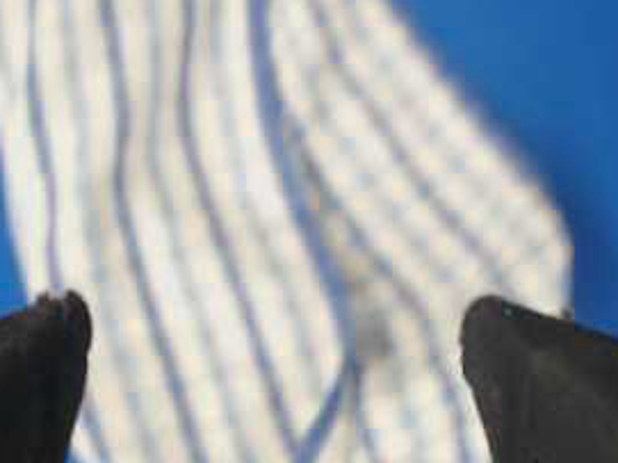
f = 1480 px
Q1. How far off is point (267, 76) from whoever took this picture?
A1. Roughly 0.455 m.

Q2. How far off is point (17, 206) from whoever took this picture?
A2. Roughly 0.443 m.

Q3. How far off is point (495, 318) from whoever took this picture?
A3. Roughly 0.141 m.

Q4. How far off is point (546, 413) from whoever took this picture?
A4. Roughly 0.123 m.

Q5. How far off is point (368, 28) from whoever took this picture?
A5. Roughly 0.466 m.

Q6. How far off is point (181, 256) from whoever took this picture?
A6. Roughly 0.433 m.

